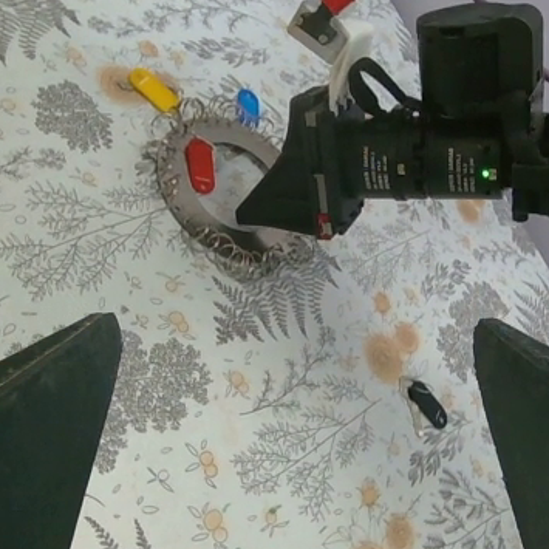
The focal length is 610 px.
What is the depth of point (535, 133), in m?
0.361
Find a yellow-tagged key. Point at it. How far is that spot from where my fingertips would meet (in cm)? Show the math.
Where the fingertips would meet: at (294, 329), depth ≈ 14.9 cm
Yellow-tagged key: at (146, 81), depth ≈ 49.6 cm
Ahead = object depth - fingertip depth = 49.6 - 14.9 = 34.7 cm
Right of the fingertips ≈ -12.5 cm
Down from the fingertips ≈ -16.1 cm
Distance = sqrt(ahead^2 + right^2 + down^2) = sqrt(34.7^2 + (-12.5)^2 + (-16.1)^2) = 40.2 cm
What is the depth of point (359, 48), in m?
0.396
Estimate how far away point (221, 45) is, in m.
0.590
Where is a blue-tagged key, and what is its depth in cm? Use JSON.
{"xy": [248, 107], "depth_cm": 56.3}
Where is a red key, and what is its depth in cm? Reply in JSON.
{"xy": [200, 156], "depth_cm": 49.1}
